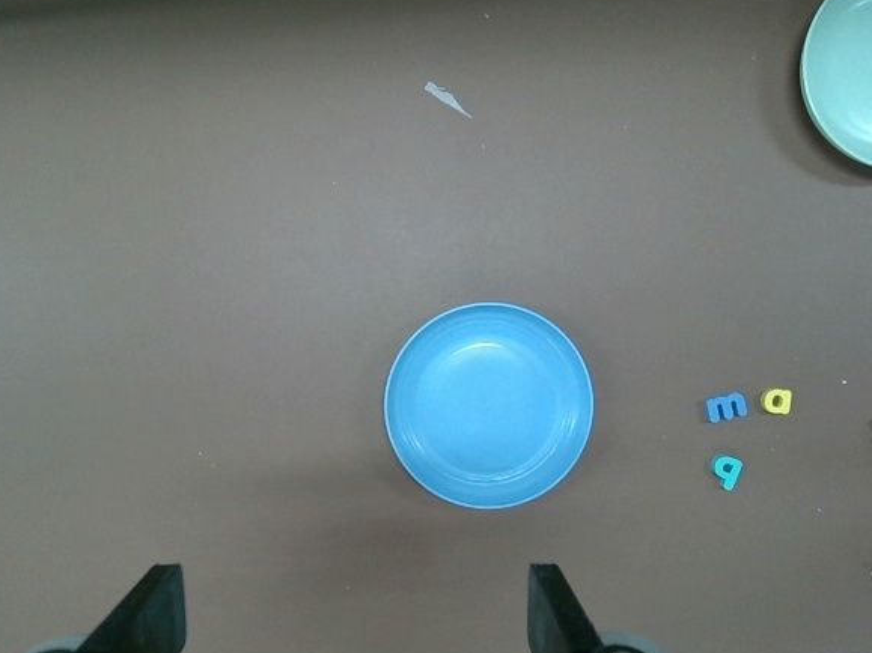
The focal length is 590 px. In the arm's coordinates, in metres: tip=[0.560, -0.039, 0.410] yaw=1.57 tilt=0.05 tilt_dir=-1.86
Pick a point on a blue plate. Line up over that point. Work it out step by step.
Blue plate: pixel (488, 402)
Spot straight below the gripper: (405, 391)
Gap right in the picture: about 0.080 m
Gap up in the picture: about -0.013 m
Picture right, in the arm's axes = (cos(yaw), sin(yaw)) = (cos(1.57), sin(1.57)) = (0.001, 1.000)
Picture up, in the arm's axes = (-sin(yaw), cos(yaw)) = (-1.000, 0.001)
Move = gap right * picture right + gap up * picture up = 0.080 * (0.001, 1.000) + (-0.013) * (-1.000, 0.001) = (0.013, 0.080) m
New position = tip + move = (0.560, -0.039) + (0.013, 0.080) = (0.573, 0.041) m
Length of the move = sqrt(0.013^2 + 0.080^2) = 0.081 m
Already lined up (within 0.02 m)? 0.081 >= 0.02, so no
